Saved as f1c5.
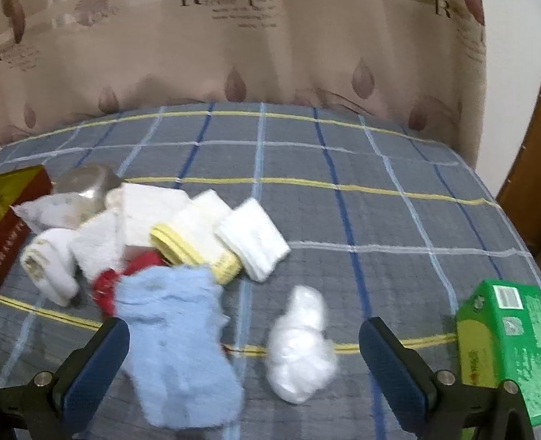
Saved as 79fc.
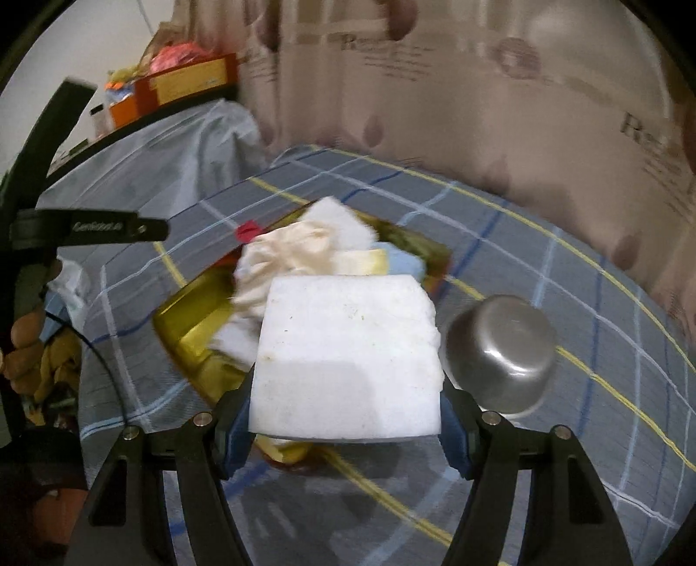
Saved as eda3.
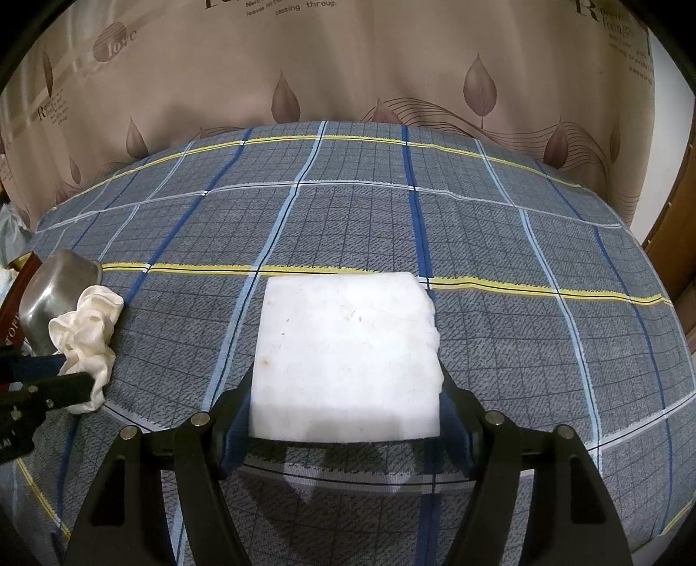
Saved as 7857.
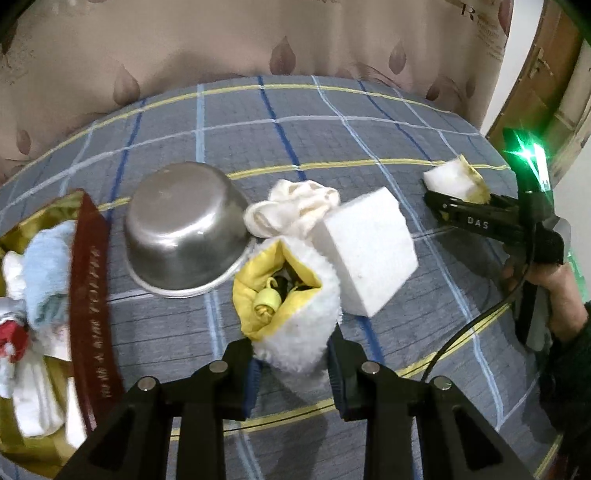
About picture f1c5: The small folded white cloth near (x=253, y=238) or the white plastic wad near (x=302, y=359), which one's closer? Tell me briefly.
The white plastic wad is the nearer one.
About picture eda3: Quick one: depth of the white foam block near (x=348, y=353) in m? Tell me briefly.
0.097 metres.
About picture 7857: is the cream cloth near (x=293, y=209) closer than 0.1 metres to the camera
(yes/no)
no
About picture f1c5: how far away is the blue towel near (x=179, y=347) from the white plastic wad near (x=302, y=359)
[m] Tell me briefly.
Best guess: 0.076 metres.
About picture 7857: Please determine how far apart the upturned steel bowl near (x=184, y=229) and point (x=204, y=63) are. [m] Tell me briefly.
About 0.351 metres.
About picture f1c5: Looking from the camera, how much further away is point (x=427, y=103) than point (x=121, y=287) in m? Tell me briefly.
Roughly 0.364 metres farther from the camera.
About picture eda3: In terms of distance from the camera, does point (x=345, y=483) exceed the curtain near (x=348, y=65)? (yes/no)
no
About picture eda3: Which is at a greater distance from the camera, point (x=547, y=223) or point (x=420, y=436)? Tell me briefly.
The farther one is point (x=547, y=223).
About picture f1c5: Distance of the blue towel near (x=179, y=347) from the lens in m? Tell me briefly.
0.140 metres or so.
